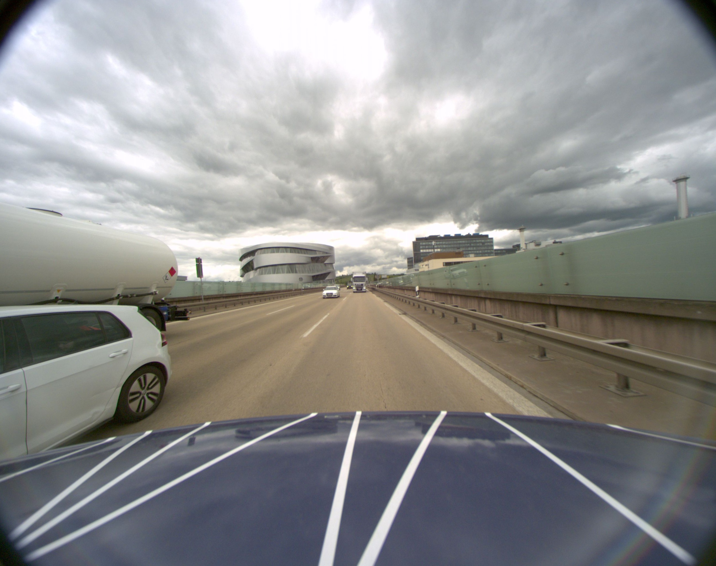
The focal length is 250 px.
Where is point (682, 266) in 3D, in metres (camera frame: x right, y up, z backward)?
(4.01, 0.24, -3.12)

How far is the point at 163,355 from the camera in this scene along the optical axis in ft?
11.4

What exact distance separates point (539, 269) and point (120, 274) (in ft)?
33.3

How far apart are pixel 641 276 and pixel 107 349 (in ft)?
23.0

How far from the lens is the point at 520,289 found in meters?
6.34

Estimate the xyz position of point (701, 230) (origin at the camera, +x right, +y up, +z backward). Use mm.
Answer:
(3900, 627, -2867)

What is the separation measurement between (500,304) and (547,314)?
5.46 feet

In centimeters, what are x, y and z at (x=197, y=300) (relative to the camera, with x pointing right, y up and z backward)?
(-1089, -97, -1695)

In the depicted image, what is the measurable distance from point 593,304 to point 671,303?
111 cm

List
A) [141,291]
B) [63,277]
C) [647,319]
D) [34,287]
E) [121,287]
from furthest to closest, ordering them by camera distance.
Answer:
1. [141,291]
2. [121,287]
3. [63,277]
4. [34,287]
5. [647,319]

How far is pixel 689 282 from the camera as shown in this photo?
10.1 feet

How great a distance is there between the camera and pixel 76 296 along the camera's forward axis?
18.2ft

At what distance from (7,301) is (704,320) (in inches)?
403

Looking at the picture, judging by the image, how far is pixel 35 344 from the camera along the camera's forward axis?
2215 millimetres

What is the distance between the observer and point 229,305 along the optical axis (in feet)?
69.3

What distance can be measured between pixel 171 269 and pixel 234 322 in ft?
15.9

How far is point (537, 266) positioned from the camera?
559cm

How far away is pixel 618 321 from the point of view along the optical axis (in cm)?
385

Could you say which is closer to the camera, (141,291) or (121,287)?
(121,287)

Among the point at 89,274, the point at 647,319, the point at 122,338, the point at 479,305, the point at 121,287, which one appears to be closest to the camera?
the point at 122,338

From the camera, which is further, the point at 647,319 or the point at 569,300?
the point at 569,300

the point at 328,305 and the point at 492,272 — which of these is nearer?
the point at 492,272

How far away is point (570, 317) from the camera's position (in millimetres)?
4872
